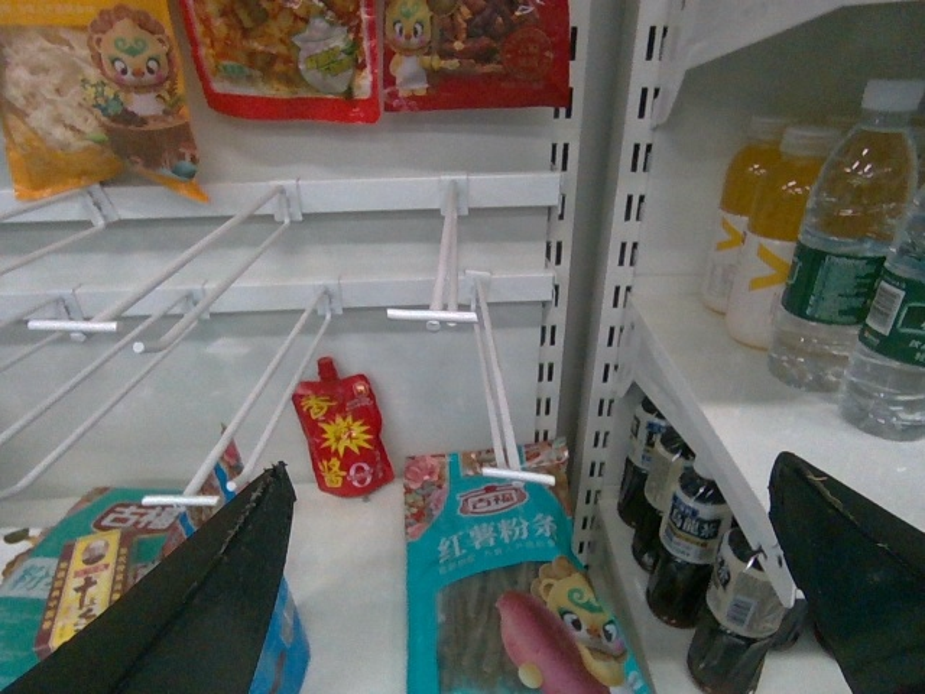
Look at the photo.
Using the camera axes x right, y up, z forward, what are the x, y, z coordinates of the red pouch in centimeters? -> (-16.1, -5.5, 65.7)
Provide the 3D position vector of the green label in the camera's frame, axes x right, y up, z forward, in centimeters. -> (24.9, 5.3, 41.4)
